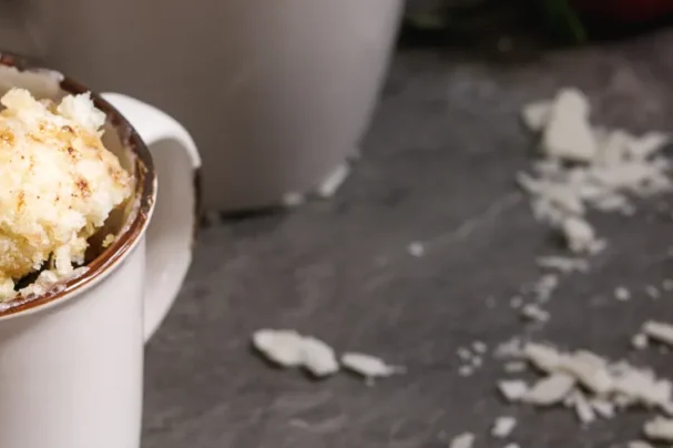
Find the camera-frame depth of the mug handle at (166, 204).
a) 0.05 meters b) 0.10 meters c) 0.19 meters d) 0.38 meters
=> d)
